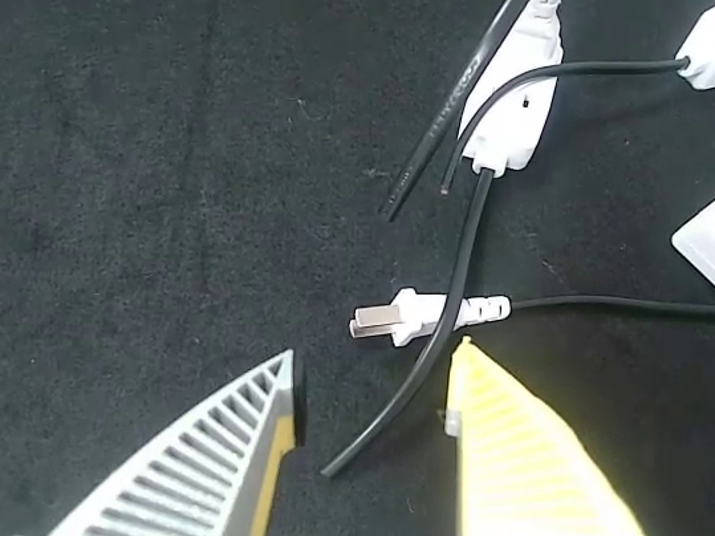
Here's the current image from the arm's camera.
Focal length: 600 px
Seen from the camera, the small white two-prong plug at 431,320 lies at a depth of 7.6 in.
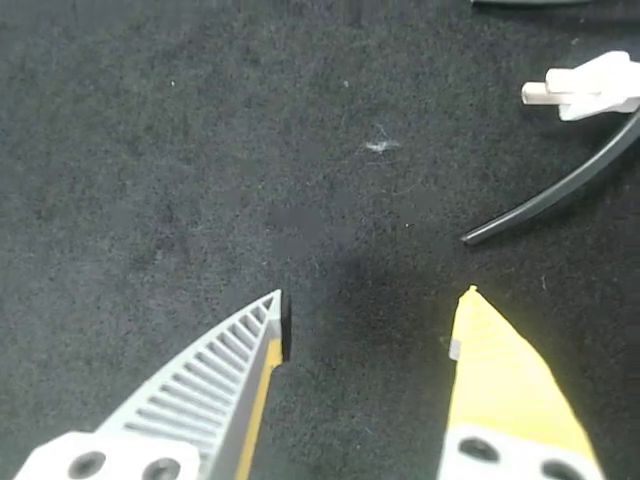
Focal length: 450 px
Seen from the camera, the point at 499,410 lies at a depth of 3.2 in.
